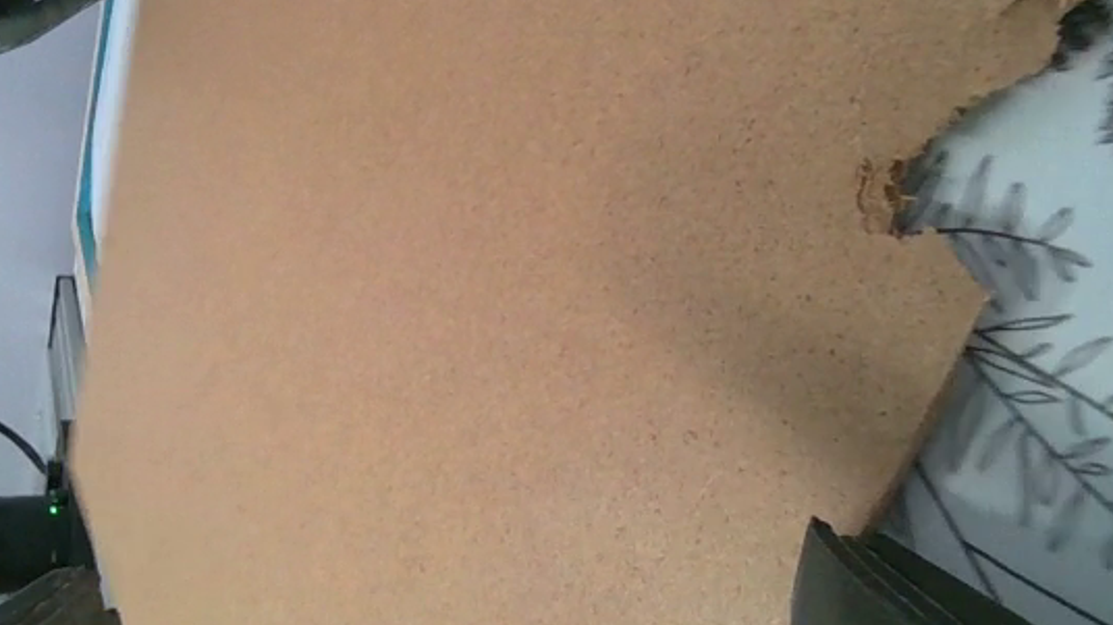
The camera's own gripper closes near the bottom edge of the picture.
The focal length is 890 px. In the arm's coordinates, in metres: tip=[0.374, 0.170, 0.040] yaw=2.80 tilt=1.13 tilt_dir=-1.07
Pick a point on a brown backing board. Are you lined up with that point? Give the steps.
Brown backing board: at (524, 343)
Going straight down, the gripper lands at: (710, 594)
Offset right in the picture ≈ -0.036 m
Offset up in the picture ≈ 0.037 m
Picture right, in the arm's axes = (cos(yaw), sin(yaw)) = (cos(2.80), sin(2.80)) = (-0.942, 0.335)
Picture up, in the arm's axes = (-sin(yaw), cos(yaw)) = (-0.335, -0.942)
Move = offset right · picture right + offset up · picture up = -0.036 · (-0.942, 0.335) + 0.037 · (-0.335, -0.942) = (0.022, -0.047) m
Target = tip + move = (0.374, 0.170) + (0.022, -0.047) = (0.396, 0.123) m
Distance to move = √(0.022² + (-0.047)²) = 0.052 m
Lined up (within 0.02 m)? 0.052 ≥ 0.02, so no
